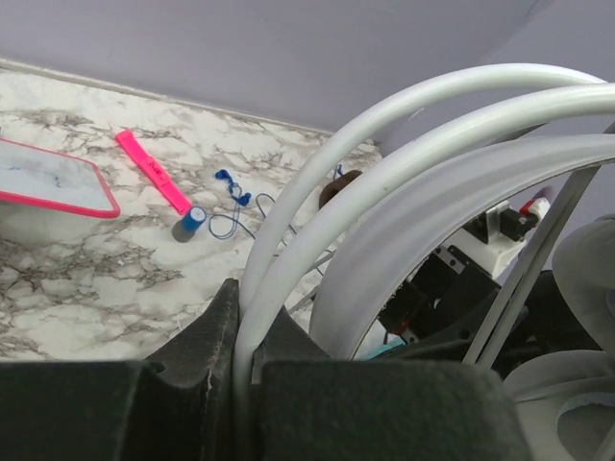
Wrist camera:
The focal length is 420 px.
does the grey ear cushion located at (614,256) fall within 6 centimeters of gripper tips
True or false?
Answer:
False.
